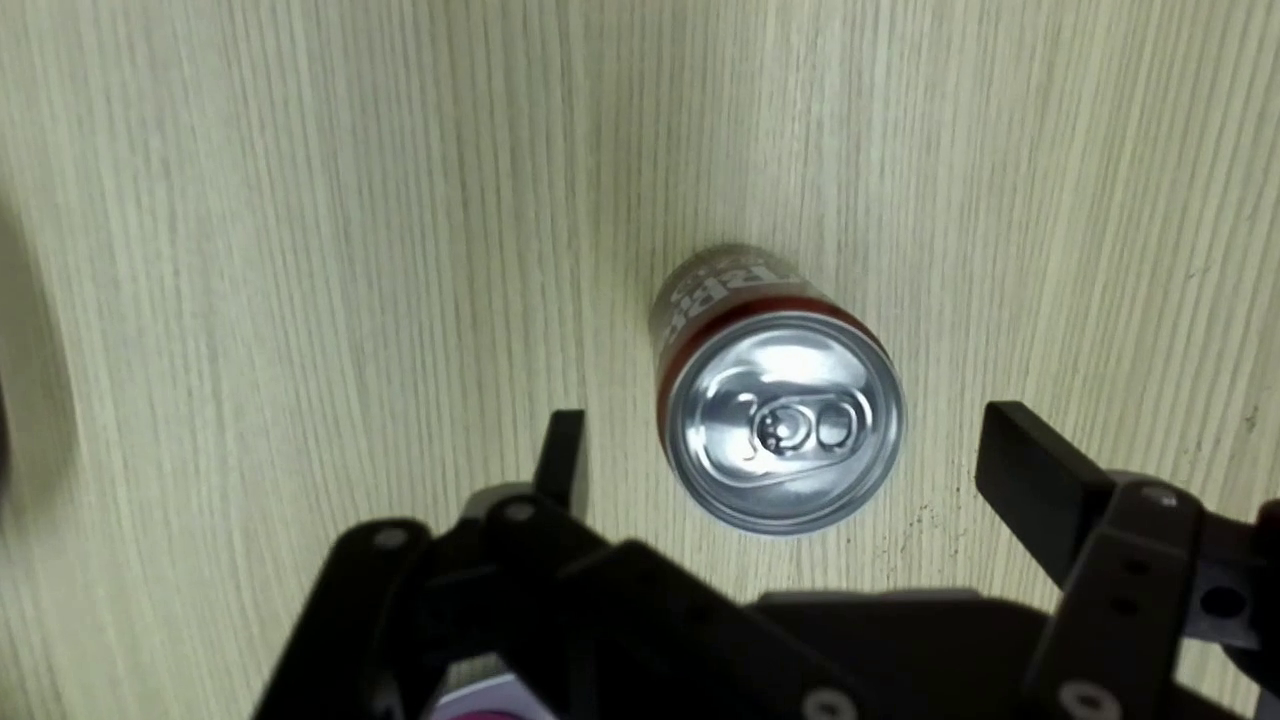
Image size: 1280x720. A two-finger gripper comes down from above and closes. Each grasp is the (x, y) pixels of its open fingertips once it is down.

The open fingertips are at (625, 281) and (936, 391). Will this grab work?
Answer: Yes

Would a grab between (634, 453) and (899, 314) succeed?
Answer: Yes

